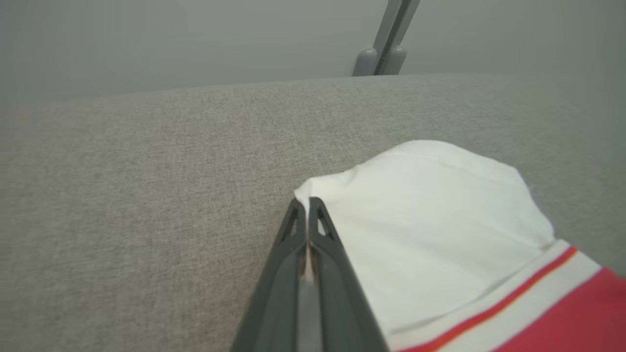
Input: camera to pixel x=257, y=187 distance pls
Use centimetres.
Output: 12.8 cm
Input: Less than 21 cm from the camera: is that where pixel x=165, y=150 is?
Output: yep
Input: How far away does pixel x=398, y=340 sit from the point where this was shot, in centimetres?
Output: 9.8 cm
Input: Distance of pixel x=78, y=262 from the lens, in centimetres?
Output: 9.5 cm
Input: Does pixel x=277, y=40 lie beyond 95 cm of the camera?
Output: nope
